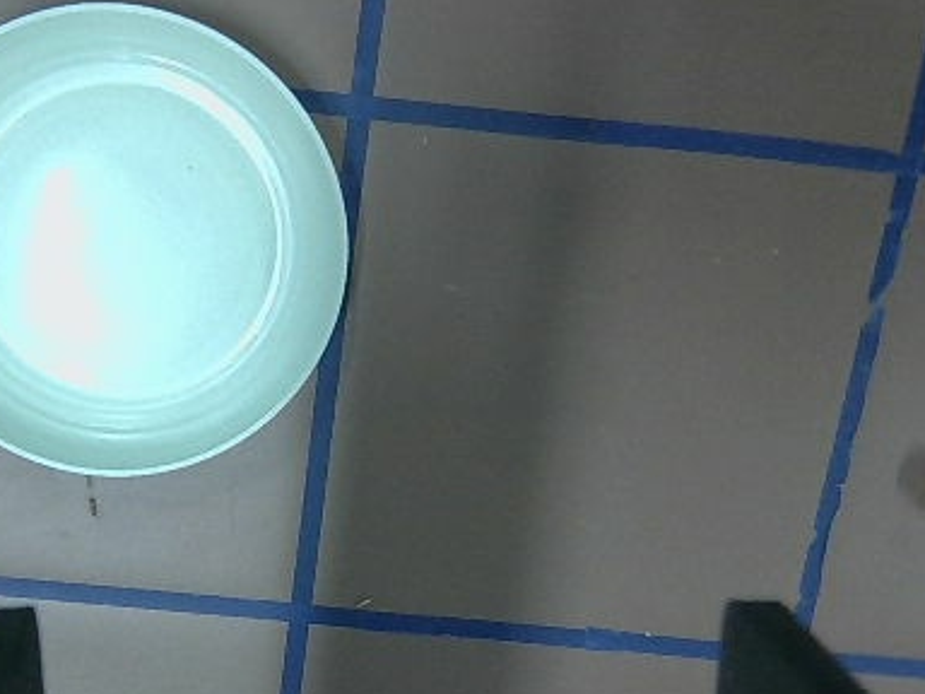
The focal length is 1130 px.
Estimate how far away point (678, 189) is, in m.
0.48
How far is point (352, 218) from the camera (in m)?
0.48
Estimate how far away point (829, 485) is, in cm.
51.6
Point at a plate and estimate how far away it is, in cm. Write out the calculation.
Pixel: (109, 227)
Endpoints: (109, 3), (109, 473)
Apparent span = 473 - 3 = 470 px
Actual span: about 19.6 cm
Depth = focal length * actual span / apparent span = 1130 * 19.6 / 470 = 47.1 cm
